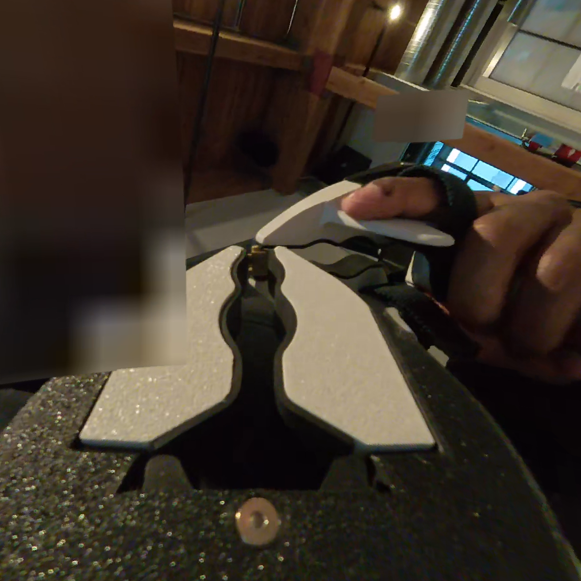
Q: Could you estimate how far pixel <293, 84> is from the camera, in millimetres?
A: ~3352 mm
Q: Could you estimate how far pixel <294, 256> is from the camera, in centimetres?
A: ~11.8 cm
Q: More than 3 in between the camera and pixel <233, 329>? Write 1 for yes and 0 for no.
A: 1
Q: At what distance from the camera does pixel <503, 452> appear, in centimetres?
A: ~6.8 cm
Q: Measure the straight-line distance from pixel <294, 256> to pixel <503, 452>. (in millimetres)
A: ~74 mm
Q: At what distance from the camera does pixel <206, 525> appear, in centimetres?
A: ~5.0 cm
